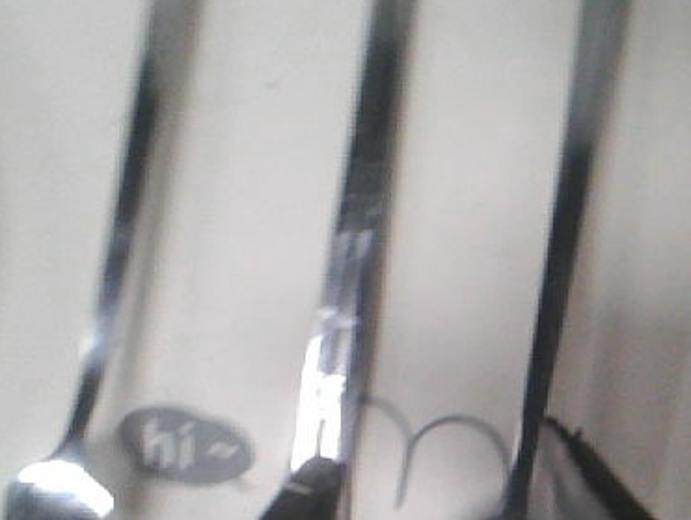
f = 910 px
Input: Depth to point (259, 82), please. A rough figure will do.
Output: Roughly 205 millimeters.
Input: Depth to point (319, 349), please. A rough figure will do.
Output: Roughly 204 millimeters.
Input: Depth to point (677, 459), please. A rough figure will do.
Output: Roughly 185 millimeters.
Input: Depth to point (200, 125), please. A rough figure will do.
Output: Roughly 208 millimeters.
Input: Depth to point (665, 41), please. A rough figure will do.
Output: Roughly 185 millimeters.
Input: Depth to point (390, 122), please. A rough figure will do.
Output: Roughly 197 millimeters.
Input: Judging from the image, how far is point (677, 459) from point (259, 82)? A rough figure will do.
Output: Roughly 120 millimeters.
